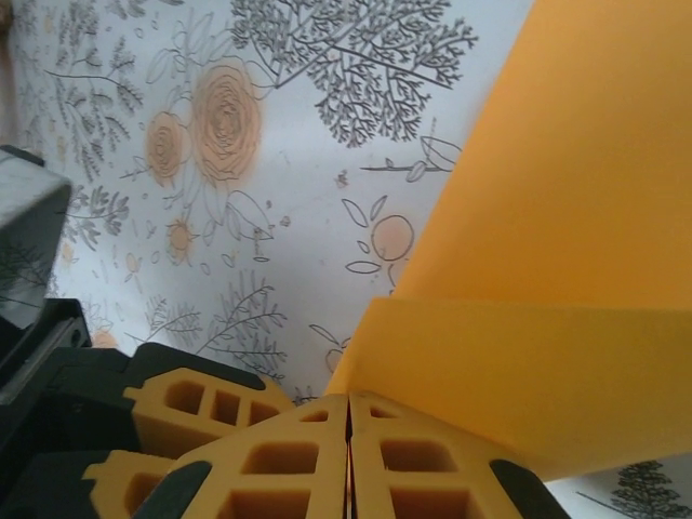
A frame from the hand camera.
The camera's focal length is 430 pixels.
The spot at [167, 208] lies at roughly 17.8 centimeters from the camera.
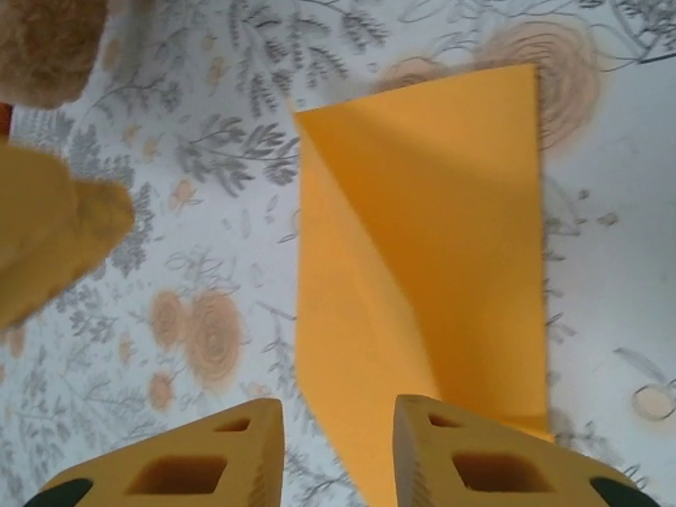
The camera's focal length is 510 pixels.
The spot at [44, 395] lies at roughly 38.3 centimeters from the camera.
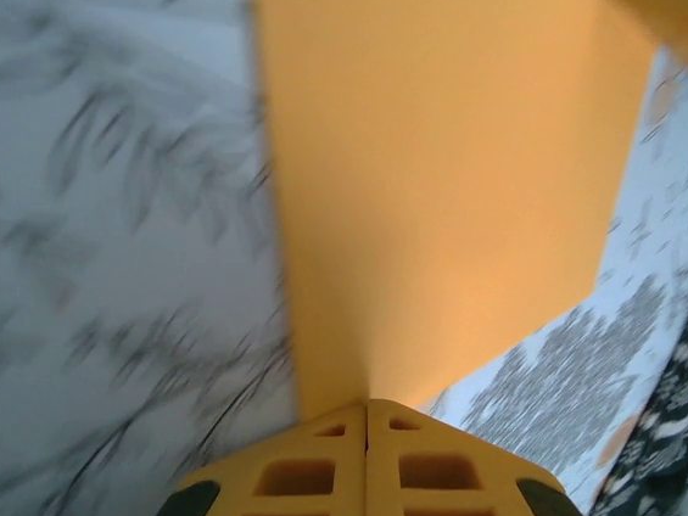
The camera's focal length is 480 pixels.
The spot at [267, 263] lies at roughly 6.6 centimeters from the camera.
